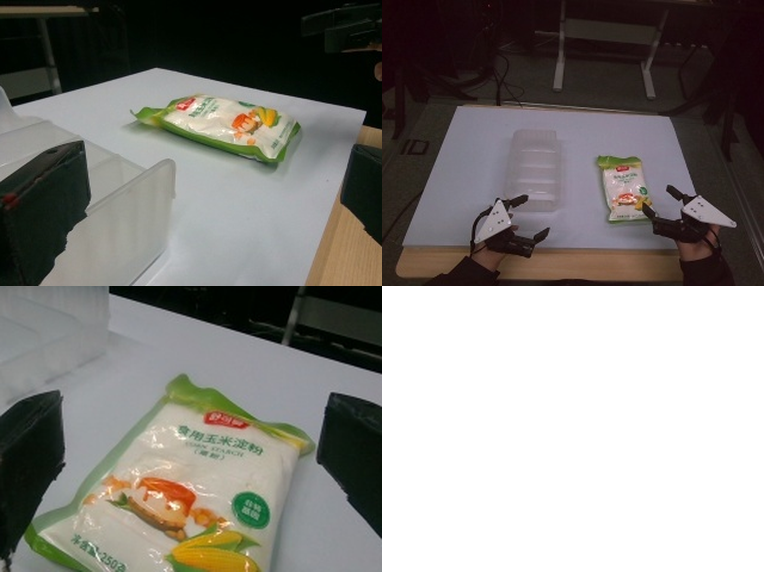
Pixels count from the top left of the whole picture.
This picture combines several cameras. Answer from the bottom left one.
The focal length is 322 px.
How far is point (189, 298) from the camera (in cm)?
190.5
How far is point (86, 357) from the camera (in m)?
0.40
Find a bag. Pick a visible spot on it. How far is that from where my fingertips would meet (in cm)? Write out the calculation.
Where the fingertips would meet: pixel (184, 413), depth ≈ 11.2 cm
Bag: pixel (193, 489), depth ≈ 21.8 cm
Ahead = object depth - fingertip depth = 21.8 - 11.2 = 10.6 cm
Right of the fingertips ≈ 1.5 cm
Down from the fingertips ≈ 5.8 cm
Straight-line distance = √(ahead² + right² + down²) = √(10.6² + 1.5² + 5.8²) = 12.2 cm
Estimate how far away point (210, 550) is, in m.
0.19
